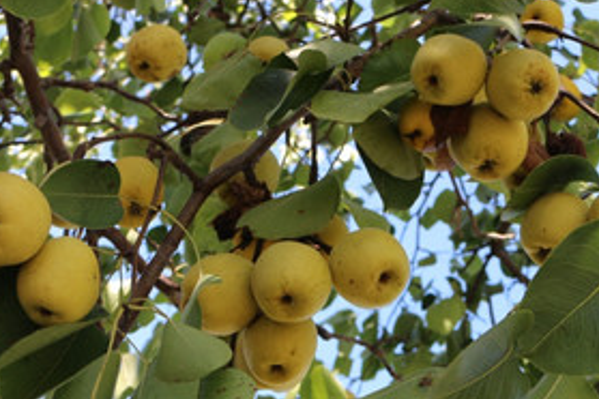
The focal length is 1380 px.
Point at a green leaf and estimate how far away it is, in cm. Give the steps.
Position in the image: (589, 307)
Opposite edges: (587, 374), (593, 222)
Apparent size = √((593 − 587)² + (374 − 222)²) = 152 px
Physical size ≈ 6.6 cm
Depth = focal length × physical size ÷ apparent size = 1380 × 6.6 ÷ 152 = 59.9 cm
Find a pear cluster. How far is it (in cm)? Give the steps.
Position in the image: (290, 294)
Opposite edges: (202, 329), (404, 252)
Apparent size = √((404 − 202)² + (329 − 252)²) = 216 px
Physical size ≈ 11.1 cm
Depth = focal length × physical size ÷ apparent size = 1380 × 11.1 ÷ 216 = 70.9 cm
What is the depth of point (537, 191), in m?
0.735
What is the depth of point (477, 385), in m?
0.594
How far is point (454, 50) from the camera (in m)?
0.704
